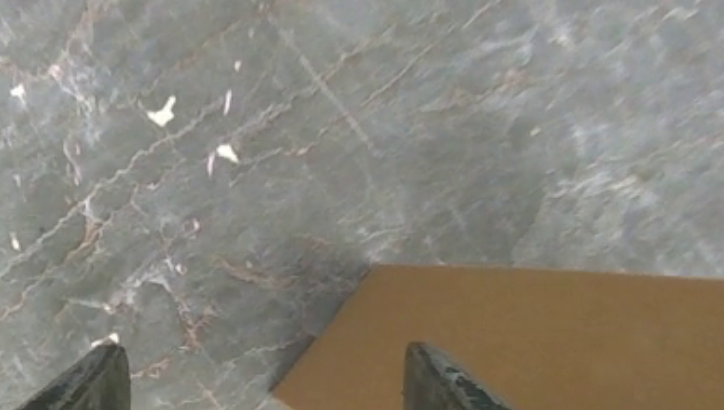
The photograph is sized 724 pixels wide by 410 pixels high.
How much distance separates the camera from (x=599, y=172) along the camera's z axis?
333mm

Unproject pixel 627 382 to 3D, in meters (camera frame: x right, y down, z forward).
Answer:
(0.045, 0.031, 0.142)

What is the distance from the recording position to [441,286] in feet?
0.763

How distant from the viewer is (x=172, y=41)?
0.268 m

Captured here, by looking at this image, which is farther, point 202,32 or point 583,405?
point 202,32

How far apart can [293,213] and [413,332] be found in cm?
7.5

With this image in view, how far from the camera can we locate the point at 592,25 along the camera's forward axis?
0.336 m

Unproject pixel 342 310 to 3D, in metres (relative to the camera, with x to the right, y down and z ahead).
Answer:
(-0.008, 0.037, 0.280)

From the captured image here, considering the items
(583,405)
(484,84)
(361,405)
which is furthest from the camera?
(484,84)

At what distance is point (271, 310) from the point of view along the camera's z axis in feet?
0.902

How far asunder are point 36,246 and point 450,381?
0.560 ft

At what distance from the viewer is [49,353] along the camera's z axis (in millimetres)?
245

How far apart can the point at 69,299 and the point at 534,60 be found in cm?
19.5

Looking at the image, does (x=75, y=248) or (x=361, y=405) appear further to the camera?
(x=75, y=248)

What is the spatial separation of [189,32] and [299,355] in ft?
0.381

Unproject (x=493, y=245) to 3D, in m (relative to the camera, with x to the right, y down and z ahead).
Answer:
(0.048, 0.016, 0.311)

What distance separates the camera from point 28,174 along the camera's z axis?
0.247m

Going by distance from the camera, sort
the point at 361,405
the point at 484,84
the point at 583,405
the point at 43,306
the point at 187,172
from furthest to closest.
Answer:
the point at 484,84 → the point at 187,172 → the point at 43,306 → the point at 361,405 → the point at 583,405

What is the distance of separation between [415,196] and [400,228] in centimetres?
1.3

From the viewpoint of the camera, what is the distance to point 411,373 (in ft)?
0.450

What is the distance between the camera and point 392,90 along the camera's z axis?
299mm

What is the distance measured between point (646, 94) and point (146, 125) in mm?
203

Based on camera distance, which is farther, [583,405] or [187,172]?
[187,172]
